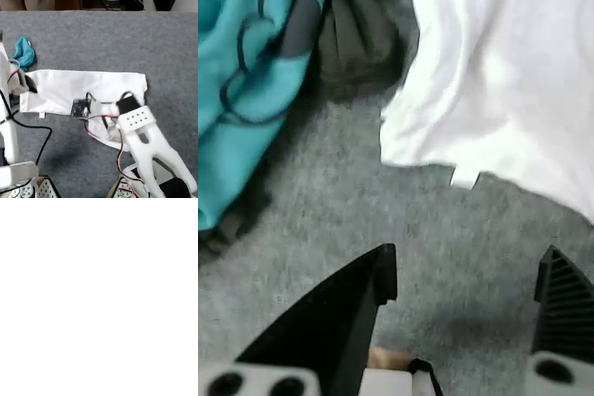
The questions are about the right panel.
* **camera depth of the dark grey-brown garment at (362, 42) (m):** 0.186
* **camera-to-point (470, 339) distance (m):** 0.279
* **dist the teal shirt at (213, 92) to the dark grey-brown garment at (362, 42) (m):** 0.073
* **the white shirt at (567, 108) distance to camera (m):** 0.215
